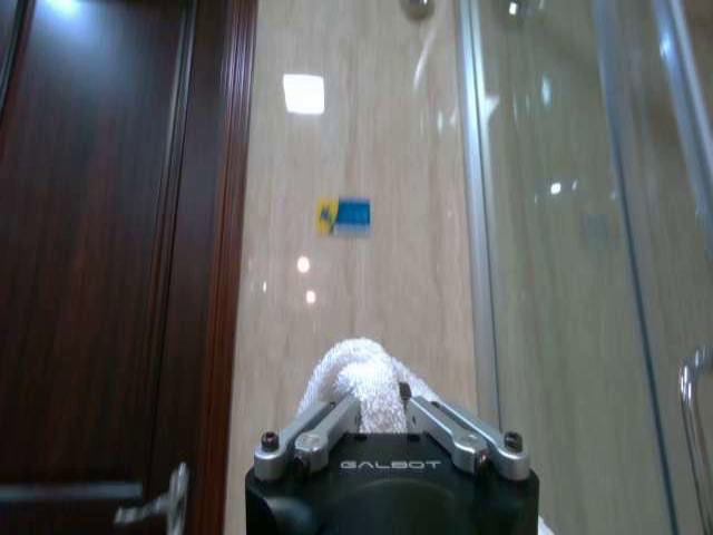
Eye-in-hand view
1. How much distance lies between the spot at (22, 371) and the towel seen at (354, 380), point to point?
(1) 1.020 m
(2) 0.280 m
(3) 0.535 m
1
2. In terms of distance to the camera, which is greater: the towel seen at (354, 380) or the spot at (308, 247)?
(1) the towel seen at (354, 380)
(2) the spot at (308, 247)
2
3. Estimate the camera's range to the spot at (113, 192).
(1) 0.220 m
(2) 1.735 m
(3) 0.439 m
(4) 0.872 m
4
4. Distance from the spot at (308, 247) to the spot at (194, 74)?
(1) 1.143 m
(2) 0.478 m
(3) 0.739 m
2
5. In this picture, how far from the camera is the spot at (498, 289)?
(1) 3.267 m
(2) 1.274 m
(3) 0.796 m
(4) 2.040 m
3
